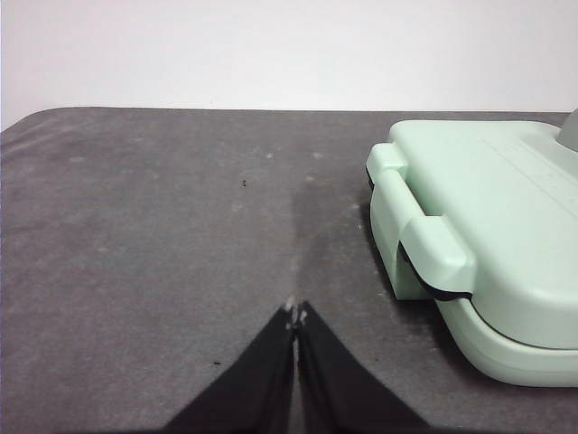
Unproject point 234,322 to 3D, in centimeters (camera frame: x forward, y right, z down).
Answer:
(28.6, -4.3, 7.3)

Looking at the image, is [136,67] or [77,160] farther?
[136,67]

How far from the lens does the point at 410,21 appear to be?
2.121 feet

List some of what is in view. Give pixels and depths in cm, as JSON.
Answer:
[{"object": "griddle cover", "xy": [505, 225], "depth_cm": 23.5}]

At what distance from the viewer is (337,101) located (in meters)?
0.71

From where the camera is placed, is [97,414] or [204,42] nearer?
[97,414]

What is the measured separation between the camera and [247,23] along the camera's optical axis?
2.070 feet

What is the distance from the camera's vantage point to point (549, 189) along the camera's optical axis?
272 mm

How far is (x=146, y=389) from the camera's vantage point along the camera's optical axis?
0.784 feet

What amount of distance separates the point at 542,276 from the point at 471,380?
0.286 ft

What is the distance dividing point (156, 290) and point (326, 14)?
0.51m

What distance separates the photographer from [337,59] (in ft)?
2.20

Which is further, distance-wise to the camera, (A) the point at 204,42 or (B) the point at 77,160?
(A) the point at 204,42

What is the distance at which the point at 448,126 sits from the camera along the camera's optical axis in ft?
1.23

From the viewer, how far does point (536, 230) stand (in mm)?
231

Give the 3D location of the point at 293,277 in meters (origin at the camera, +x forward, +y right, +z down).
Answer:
(0.329, -0.002, 0.048)

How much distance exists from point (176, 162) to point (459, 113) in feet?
1.61

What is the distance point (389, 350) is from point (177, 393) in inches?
5.27
